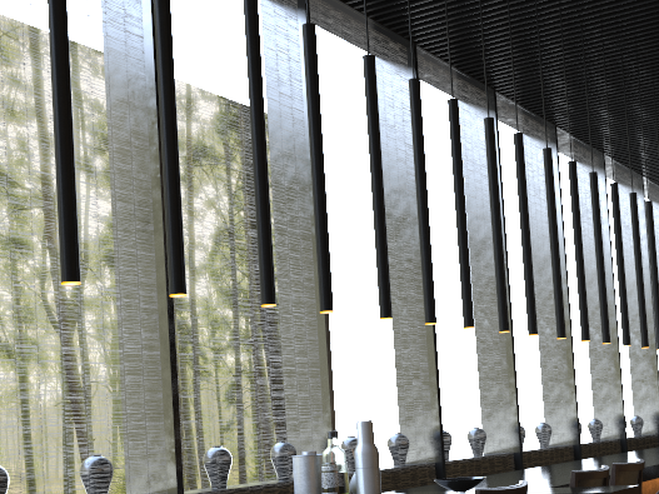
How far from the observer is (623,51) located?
895 centimetres

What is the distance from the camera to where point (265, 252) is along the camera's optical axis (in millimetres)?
4407

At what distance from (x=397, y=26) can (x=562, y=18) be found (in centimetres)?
119

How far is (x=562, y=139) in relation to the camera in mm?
11384

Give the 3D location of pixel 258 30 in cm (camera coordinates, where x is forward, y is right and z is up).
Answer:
(457, -28, 86)

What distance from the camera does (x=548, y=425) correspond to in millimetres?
10073

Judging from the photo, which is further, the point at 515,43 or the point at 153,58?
the point at 515,43

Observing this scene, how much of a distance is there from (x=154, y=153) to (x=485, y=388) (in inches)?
165

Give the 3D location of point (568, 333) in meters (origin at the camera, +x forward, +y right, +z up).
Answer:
(10.72, 2.34, -0.84)

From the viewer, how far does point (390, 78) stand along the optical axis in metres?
8.62

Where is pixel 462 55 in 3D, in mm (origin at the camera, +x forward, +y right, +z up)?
(8884, 1047, 1495)

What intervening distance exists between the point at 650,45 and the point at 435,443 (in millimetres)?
3574

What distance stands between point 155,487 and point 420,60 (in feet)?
14.8

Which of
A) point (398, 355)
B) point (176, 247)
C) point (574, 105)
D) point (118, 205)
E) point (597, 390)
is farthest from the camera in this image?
point (597, 390)

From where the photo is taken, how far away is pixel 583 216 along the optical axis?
11.7 metres

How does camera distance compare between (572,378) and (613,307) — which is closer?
(572,378)

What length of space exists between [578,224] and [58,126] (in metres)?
4.87

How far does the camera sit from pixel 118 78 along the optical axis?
600cm

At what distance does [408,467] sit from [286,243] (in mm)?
1996

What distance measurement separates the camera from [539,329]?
1019 cm

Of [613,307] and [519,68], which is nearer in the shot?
[519,68]

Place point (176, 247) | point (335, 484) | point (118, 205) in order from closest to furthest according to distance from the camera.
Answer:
1. point (176, 247)
2. point (335, 484)
3. point (118, 205)

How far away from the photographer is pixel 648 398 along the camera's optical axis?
12.9 metres
